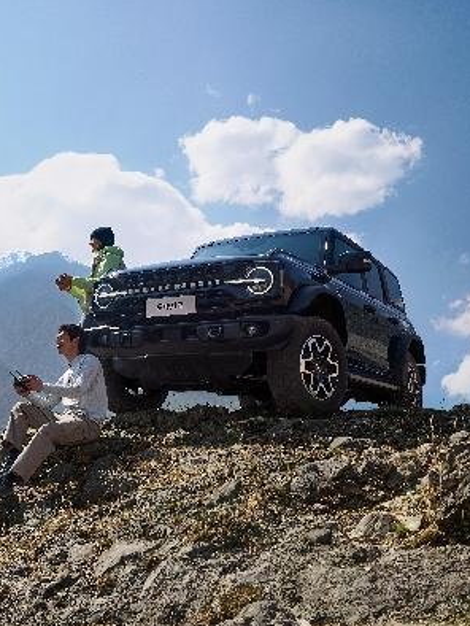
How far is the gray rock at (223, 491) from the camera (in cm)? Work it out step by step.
Edge pixels: (208, 504), (240, 480)
Actual size ≈ 25.6 cm
Size in the image = √((240 - 208)² + (504 - 480)²) = 40 px
Focal length ≈ 770 px
Depth = focal length × actual size / size in the image = 770 × 25.6 / 40 = 492.8 cm
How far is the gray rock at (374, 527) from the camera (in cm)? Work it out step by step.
Edge pixels: (350, 532), (399, 529)
Actual size ≈ 25.4 cm
Size in the image = √((399 - 350)² + (532 - 529)²) = 49 px
Depth = focal length × actual size / size in the image = 770 × 25.4 / 49 = 399.1 cm
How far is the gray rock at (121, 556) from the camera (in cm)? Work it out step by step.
Edge pixels: (94, 574), (156, 542)
Actual size ≈ 39.6 cm
Size in the image = √((156 - 94)² + (574 - 542)²) = 70 px
Depth = focal length × actual size / size in the image = 770 × 39.6 / 70 = 435.6 cm
